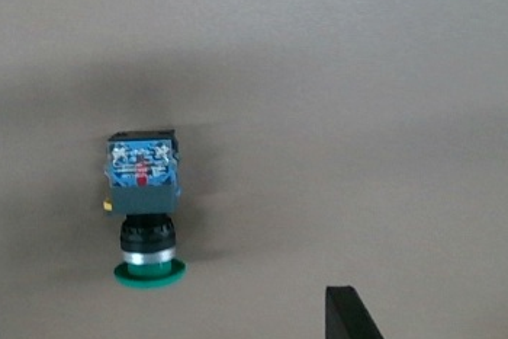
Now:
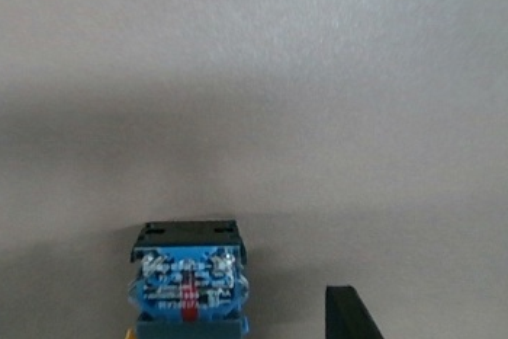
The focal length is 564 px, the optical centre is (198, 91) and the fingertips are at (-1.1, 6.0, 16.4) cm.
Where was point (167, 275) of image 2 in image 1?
[127, 158]
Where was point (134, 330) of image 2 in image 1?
[109, 193]
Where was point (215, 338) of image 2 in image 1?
[157, 195]
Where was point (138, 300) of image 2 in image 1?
[110, 173]
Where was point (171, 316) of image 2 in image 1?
[131, 182]
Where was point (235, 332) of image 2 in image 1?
[169, 192]
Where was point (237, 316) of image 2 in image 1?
[170, 182]
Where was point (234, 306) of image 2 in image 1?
[168, 176]
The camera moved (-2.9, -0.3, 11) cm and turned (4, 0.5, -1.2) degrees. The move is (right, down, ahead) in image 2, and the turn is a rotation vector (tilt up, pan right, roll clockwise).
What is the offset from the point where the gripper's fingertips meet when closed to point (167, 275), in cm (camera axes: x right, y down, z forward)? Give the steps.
Same point in image 1: (127, 158)
Lens distortion: small
With the camera's turn undone = (127, 158) rotated by (-4, -0.5, 1.2) degrees = (119, 197)
Disparity in y = 197 - 275 = -78 px
Pixels from centre = 197 - 91 = 106 px
Depth = (focal length * move down - pixels from centre * move ahead) / disparity = (564 * (-0.3) - 106 * 11) / (-78) = (-169.2 - 1166) / (-78) = -1335.2 / (-78) = 17.1 cm
Right of the camera = (x - centre x) * depth / focal length = (167 - 198) * 17.1 / 564 = -0.9 cm
Down from the camera = (y - centre y) * depth / focal length = (275 - 91) * 17.1 / 564 = 5.6 cm
Offset = (right, down, depth) - fingertips = (-0.9, 5.6, 17.1) - (-1.1, 6.0, 16.4) = (0.2, -0.4, 0.7) cm
Would closing now pinch that exact spot? maybe
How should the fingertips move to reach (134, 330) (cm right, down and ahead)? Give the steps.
Same point in image 1: (109, 193)
Lens distortion: small
With the camera's turn undone = (109, 193) rotated by (-4, -0.5, 1.2) degrees = (100, 232)
Disparity in y = 232 - 330 = -98 px
Pixels from centre = 232 - 91 = 141 px
Depth = (focal length * move down - pixels from centre * move ahead) / disparity = (564 * (-0.3) - 141 * 11) / (-98) = (-169.2 - 1551) / (-98) = -1720.2 / (-98) = 17.6 cm
Right of the camera = (x - centre x) * depth / focal length = (134 - 198) * 17.6 / 564 = -2.0 cm
Down from the camera = (y - centre y) * depth / focal length = (330 - 91) * 17.6 / 564 = 7.5 cm
Offset = (right, down, depth) - fingertips = (-2.0, 7.5, 17.6) - (-1.1, 6.0, 16.4) = (-0.9, 1.5, 1.2) cm
Would closing now pinch that exact spot? maybe
